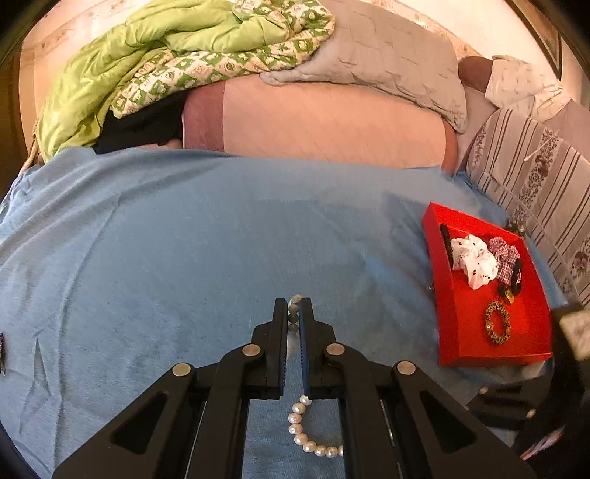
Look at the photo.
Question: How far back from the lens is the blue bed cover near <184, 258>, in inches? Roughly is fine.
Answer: Roughly 9in from the viewpoint.

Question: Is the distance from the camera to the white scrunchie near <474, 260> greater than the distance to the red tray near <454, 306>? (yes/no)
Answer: Yes.

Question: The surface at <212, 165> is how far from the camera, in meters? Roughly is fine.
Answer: I'd say 0.39m.

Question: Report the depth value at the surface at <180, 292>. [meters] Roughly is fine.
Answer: About 0.20m.

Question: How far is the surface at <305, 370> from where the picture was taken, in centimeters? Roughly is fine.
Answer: It's about 7cm away.

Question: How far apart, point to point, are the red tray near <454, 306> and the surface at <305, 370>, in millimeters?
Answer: Estimated: 194mm.

